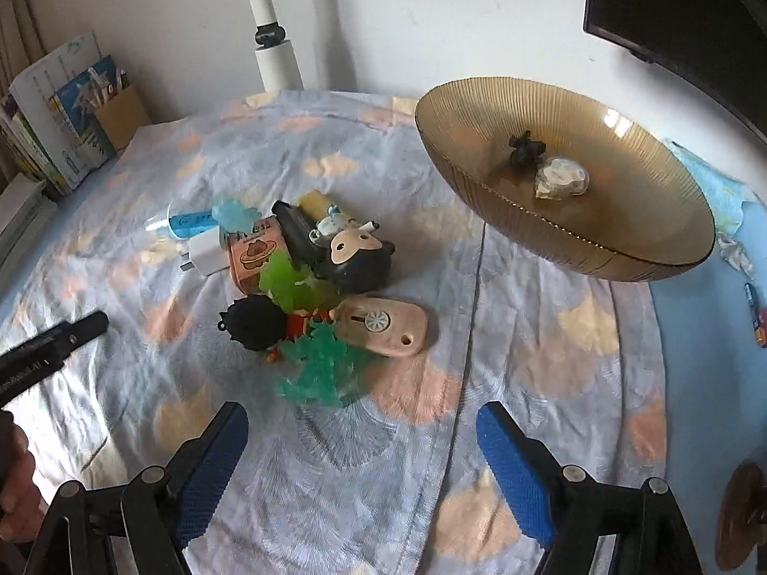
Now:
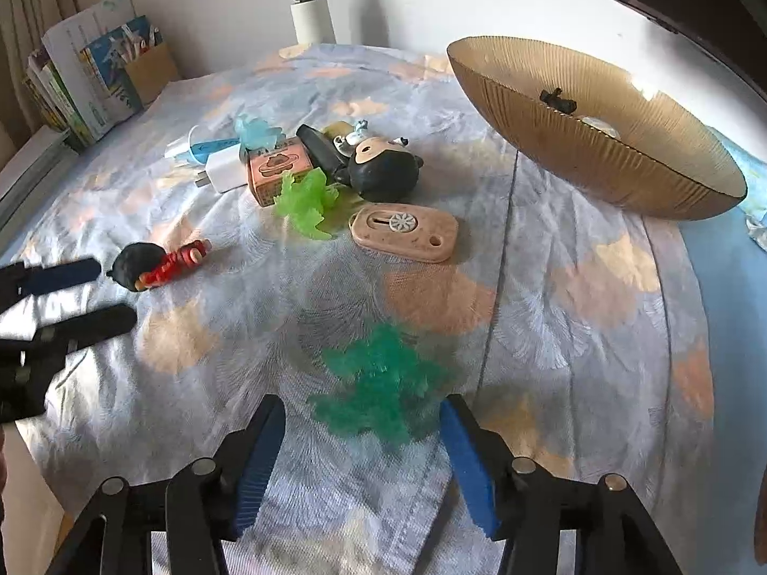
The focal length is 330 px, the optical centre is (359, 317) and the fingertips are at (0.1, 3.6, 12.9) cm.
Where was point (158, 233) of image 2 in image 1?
[152, 318]
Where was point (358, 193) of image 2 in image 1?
[336, 290]
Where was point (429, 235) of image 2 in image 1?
[401, 334]
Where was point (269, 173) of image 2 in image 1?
[250, 265]
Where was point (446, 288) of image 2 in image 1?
[419, 380]
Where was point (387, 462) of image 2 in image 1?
[378, 528]
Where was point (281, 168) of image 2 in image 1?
[261, 259]
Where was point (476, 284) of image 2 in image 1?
[445, 374]
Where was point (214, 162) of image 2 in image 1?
[195, 247]
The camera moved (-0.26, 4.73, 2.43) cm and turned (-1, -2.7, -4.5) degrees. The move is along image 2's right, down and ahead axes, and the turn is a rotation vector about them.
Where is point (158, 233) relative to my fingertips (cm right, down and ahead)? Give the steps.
Same point in image 1: (152, 318)
Lens distortion: too large to triangulate
Depth ≈ 20.7 cm
Right of the camera ≈ -15.0 cm
Down from the camera ≈ -6.3 cm
From the fingertips = (right, down, depth) − fingertips = (-15.0, -6.3, 20.7) − (0.1, 3.6, 12.9) = (-15.1, -9.9, 7.8) cm
Between the fingers? no
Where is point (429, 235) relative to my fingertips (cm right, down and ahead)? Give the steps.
Same point in image 1: (401, 334)
Lens distortion: small
Corrected for the turn = (401, 334) rotated by (1, 2.7, 4.5) degrees = (416, 332)
Parallax in y = 332 − 235 = 97 px
Pixels from centre = 332 − 317 = 15 px
Depth = (focal length × move down − pixels from centre × move ahead) / parallax = (330 × 4.73 − 15 × 2.43) / 97 = (1560.9 − 36.45) / 97 = 1524.45 / 97 = 15.7 cm
Right of the camera ≈ 3.5 cm
Down from the camera ≈ -4.0 cm
From the fingertips = (right, down, depth) − fingertips = (3.5, -4.0, 15.7) − (0.1, 3.6, 12.9) = (3.4, -7.6, 2.8) cm
Between the fingers? no
